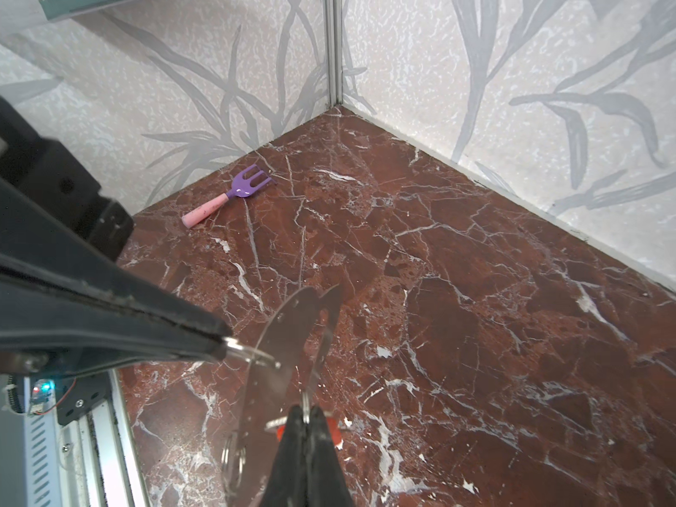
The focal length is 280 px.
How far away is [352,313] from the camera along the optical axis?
449 millimetres

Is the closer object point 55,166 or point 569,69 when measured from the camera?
point 55,166

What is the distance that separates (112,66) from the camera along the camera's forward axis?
485mm

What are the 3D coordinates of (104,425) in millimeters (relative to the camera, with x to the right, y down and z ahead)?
(-325, 224, 356)

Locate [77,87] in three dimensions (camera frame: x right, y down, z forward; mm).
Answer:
(-477, -285, 467)

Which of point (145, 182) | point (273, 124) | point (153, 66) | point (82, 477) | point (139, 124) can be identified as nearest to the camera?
point (82, 477)

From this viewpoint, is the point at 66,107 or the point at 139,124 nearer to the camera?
the point at 66,107

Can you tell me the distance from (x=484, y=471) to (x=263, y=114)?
784 mm

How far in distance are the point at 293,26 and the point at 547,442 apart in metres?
0.838

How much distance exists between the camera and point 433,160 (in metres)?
0.651

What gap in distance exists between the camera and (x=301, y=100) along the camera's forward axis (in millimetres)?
788

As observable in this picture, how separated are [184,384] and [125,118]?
0.515m

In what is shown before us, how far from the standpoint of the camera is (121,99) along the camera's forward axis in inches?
20.44

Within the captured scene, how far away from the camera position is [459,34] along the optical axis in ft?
1.761

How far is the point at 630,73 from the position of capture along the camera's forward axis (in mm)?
419

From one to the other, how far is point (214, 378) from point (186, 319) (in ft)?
1.245

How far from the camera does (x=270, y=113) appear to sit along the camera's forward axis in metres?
0.749
